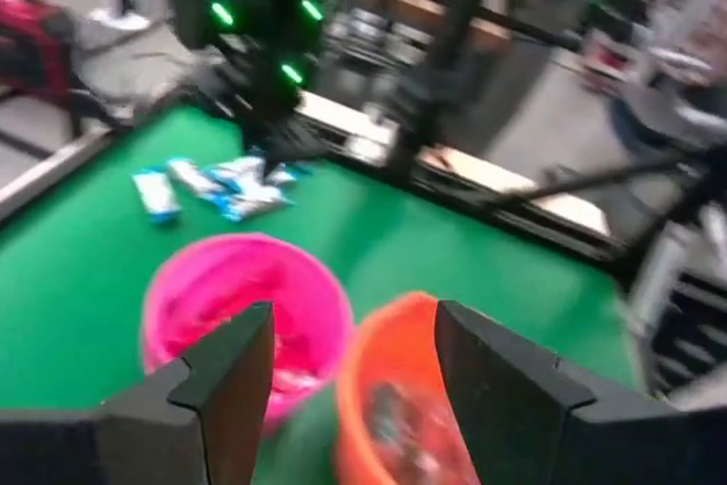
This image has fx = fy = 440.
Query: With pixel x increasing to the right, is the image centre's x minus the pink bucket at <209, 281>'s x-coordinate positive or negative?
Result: positive
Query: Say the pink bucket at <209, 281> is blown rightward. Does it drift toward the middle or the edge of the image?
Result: the middle
